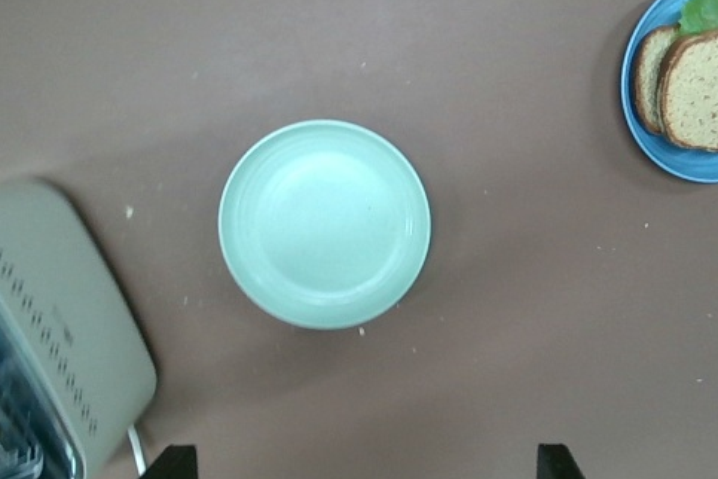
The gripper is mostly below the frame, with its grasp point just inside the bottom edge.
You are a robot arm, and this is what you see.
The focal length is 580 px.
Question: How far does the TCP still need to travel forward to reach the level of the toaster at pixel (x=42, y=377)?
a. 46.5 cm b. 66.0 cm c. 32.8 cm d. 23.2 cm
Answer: d

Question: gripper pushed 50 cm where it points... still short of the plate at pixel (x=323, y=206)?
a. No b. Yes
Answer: a

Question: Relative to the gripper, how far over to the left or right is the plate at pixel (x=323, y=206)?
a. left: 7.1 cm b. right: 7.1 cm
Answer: a

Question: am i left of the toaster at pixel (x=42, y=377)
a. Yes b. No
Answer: b

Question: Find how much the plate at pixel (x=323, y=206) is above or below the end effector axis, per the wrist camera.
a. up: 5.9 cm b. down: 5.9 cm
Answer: a

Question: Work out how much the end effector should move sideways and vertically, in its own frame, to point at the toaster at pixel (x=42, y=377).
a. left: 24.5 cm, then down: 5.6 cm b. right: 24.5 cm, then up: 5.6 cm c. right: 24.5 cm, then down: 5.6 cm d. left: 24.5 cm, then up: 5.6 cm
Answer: a

